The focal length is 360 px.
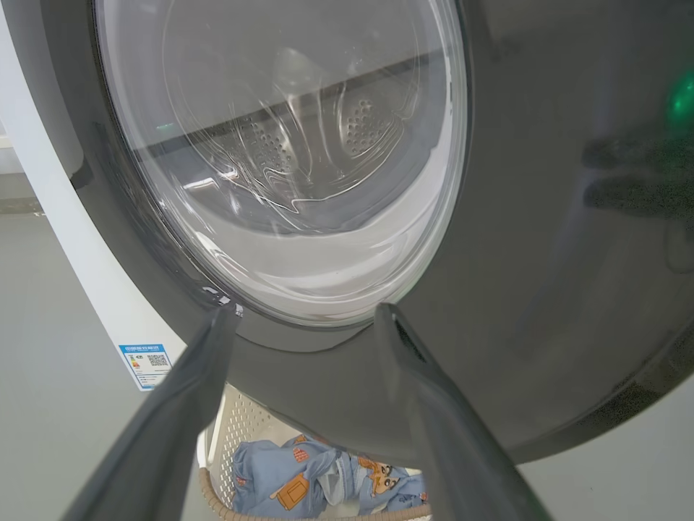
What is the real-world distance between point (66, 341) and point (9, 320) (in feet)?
0.60

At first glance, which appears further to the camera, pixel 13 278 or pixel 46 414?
pixel 13 278

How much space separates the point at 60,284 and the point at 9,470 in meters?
0.47

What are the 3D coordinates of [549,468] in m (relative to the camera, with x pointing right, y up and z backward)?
(0.278, -0.286, -0.512)

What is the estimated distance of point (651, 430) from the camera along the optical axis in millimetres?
559

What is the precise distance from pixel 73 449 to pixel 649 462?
83.4 centimetres

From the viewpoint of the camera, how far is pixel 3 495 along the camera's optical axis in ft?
1.44

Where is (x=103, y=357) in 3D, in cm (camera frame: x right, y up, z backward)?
(-46.1, -18.4, -63.6)

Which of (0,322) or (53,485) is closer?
(53,485)

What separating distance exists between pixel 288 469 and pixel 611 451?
46.0 centimetres

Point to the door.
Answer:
[539,254]

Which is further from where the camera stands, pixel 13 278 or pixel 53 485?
pixel 13 278

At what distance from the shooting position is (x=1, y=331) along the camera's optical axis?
675 millimetres

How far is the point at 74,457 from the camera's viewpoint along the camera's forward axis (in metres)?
0.49

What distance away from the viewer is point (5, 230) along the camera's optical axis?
1.00m

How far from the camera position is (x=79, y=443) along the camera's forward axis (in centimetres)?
50.4

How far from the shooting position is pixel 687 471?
509mm

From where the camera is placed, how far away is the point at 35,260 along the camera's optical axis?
0.88 meters
